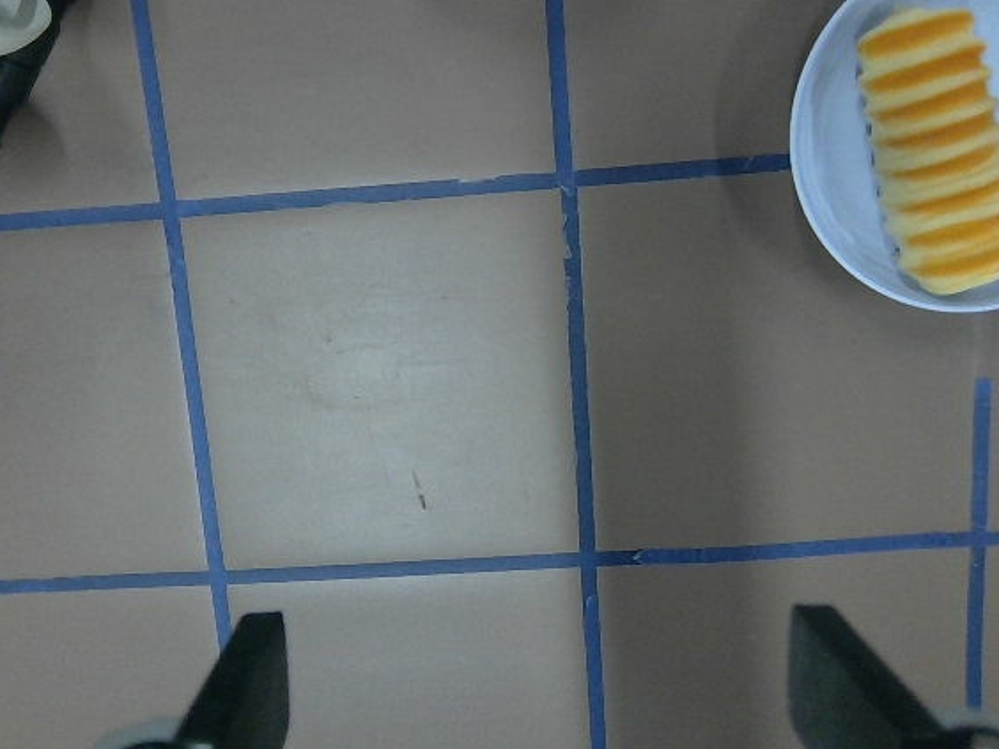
[request] What about the bread at pixel (944,149), within 21 cm of the jaw tips? (Y/N)
[reply] N.
